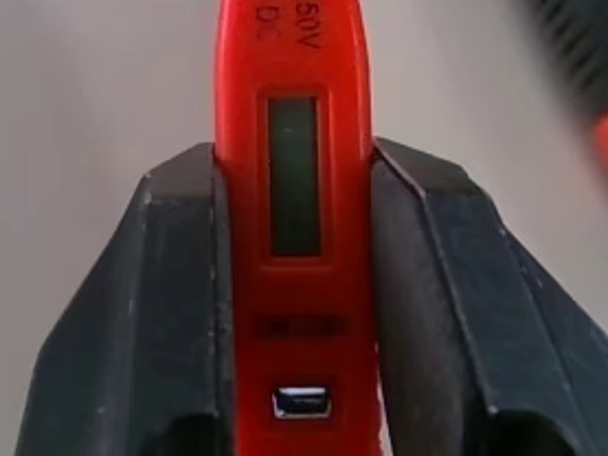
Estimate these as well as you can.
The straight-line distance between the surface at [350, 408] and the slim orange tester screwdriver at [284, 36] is 0.038 m.
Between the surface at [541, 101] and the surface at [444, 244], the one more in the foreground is the surface at [444, 244].
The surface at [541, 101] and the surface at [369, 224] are 0.059 m apart.
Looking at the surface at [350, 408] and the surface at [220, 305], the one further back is the surface at [350, 408].
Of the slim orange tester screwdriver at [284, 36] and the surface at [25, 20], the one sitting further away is the surface at [25, 20].
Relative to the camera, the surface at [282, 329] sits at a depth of 0.087 m.
